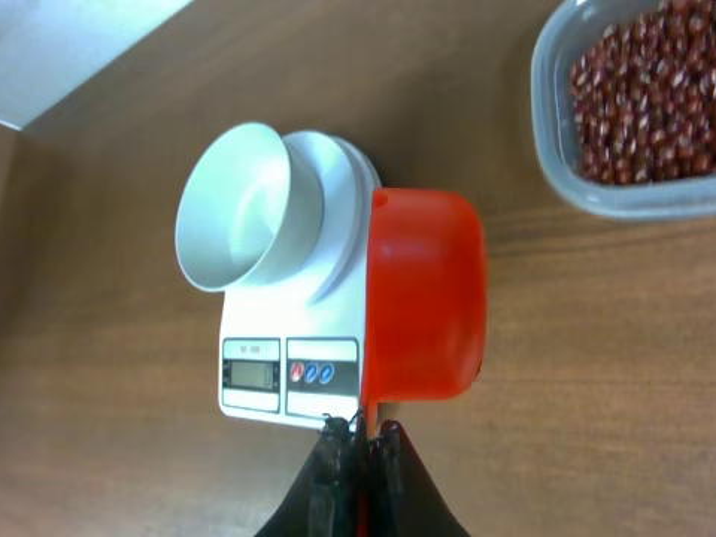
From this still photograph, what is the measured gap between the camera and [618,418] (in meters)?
0.238

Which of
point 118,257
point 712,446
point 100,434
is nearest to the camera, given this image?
point 712,446

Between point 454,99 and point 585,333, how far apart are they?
0.187 meters

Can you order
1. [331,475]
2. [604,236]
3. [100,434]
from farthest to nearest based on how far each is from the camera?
[100,434], [604,236], [331,475]

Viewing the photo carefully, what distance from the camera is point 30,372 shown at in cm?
67.9

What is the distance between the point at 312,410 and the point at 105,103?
0.638 metres

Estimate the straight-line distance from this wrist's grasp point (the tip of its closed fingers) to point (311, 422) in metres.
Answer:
0.257

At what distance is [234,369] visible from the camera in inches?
15.48

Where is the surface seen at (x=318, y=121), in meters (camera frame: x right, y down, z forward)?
(-0.035, -0.130, 0.429)

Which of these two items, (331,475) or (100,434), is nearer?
(331,475)

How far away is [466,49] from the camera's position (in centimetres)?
34.8

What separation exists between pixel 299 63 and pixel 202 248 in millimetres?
216

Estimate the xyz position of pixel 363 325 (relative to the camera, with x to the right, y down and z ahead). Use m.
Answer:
(0.004, 0.039, 0.327)

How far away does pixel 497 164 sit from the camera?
31.1 centimetres

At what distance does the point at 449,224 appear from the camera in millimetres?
114

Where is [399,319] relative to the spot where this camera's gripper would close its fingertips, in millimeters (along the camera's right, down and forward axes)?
(6, -23, 11)

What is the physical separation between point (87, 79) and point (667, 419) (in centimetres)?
91.8

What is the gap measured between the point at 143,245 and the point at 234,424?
26.8cm

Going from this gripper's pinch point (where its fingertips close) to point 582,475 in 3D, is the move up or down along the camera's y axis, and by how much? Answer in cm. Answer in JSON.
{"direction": "down", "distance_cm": 7.1}

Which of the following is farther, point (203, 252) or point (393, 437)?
point (203, 252)

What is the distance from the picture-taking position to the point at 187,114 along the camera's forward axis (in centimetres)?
57.8

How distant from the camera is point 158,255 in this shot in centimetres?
54.1

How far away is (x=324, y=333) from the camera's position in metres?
0.339

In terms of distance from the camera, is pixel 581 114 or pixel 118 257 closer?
pixel 581 114

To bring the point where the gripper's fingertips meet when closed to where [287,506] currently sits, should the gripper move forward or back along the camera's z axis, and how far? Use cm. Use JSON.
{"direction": "back", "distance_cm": 3.3}

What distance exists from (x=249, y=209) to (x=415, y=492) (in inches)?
13.65

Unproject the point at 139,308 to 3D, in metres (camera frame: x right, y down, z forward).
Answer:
(-0.241, 0.044, 0.540)
